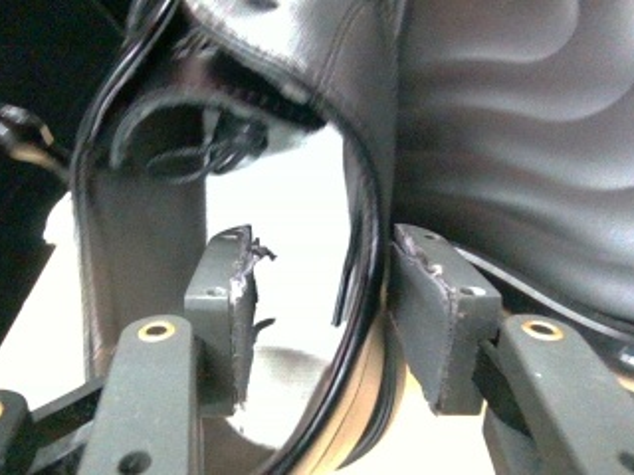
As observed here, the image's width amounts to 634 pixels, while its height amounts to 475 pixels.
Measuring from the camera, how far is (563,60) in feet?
0.564

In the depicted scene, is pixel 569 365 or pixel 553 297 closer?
pixel 569 365

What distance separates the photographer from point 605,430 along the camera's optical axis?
0.178 ft

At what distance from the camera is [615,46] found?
16.4 centimetres

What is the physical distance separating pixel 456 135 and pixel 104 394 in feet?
0.566

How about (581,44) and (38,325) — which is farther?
(38,325)

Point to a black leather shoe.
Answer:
[365, 246]

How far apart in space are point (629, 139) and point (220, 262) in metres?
0.155

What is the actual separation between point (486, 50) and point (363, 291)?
143 millimetres

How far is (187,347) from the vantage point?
68mm

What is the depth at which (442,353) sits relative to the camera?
8.0 cm

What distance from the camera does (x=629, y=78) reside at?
0.531 feet

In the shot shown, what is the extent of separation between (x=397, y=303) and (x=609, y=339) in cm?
8.9

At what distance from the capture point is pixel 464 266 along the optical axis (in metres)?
0.086

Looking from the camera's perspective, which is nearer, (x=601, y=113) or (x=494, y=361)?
(x=494, y=361)

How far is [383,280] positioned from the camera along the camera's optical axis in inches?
3.71

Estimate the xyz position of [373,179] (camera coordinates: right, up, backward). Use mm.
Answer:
(11, 12, -87)

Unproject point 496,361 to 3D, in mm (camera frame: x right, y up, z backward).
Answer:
(30, -21, -74)
